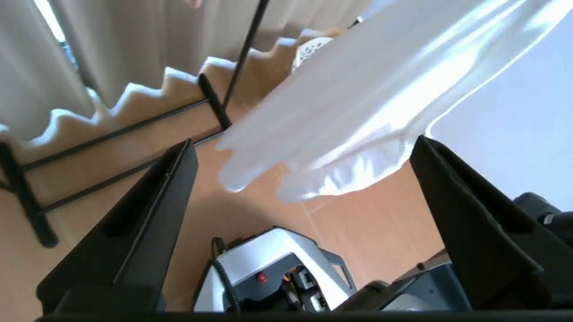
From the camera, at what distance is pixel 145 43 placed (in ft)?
3.088

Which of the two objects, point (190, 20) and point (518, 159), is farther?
point (518, 159)

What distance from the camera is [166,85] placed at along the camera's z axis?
4.266 feet

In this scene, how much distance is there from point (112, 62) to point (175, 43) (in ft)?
0.814

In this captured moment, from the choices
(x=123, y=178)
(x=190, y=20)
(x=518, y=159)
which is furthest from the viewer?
(x=518, y=159)

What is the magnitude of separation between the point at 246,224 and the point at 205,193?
0.217 m

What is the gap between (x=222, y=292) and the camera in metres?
0.920

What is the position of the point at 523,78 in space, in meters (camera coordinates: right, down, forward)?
(0.975, -0.338, 1.187)

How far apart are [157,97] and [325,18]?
94.9cm

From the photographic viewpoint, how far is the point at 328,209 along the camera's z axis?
4.626ft

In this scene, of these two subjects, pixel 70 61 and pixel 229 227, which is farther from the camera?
pixel 229 227

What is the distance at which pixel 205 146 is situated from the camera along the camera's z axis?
1284mm

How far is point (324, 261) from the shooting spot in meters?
1.065

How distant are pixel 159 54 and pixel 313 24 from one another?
2.849 ft

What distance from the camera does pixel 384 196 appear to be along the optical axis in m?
1.545

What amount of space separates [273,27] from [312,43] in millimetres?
207

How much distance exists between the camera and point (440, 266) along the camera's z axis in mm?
434

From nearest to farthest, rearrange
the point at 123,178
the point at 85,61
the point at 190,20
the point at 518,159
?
the point at 85,61 → the point at 190,20 → the point at 123,178 → the point at 518,159

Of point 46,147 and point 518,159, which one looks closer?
point 46,147

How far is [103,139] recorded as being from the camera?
1145mm

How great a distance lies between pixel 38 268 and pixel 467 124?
1878 millimetres

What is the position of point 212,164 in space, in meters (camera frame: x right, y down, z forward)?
(-0.309, 0.013, 1.276)

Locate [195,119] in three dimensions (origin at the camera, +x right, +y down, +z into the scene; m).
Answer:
(-0.391, -0.185, 1.302)
